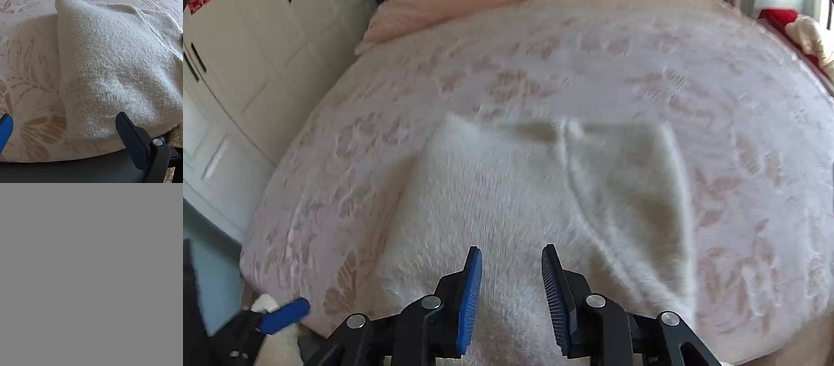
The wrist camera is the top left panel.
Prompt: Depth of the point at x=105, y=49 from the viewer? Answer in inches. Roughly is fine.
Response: 7

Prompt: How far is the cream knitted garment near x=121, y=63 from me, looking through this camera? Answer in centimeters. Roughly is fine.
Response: 17

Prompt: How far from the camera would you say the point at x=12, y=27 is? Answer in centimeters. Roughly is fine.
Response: 24

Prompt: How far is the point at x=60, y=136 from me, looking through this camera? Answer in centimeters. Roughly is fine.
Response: 19

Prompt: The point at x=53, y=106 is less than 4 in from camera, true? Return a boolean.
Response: false

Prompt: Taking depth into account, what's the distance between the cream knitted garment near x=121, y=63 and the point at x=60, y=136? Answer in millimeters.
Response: 129

